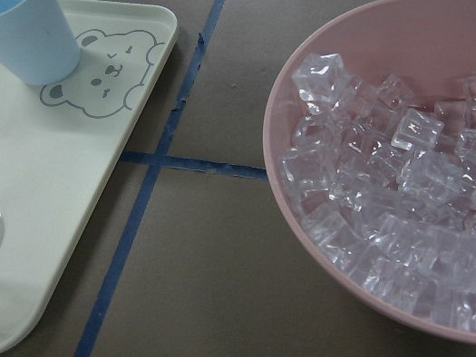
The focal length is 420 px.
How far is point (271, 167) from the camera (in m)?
0.205
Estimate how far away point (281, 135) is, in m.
0.231
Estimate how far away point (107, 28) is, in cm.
40.8
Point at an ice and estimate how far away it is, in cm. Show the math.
Pixel: (419, 130)
Edges: (399, 125), (435, 141)
Apparent size = √((435 - 399)² + (141 - 125)²) = 39 px
True size ≈ 2.4 cm
Depth = focal length × true size / apparent size = 420 × 2.4 / 39 = 25.8 cm
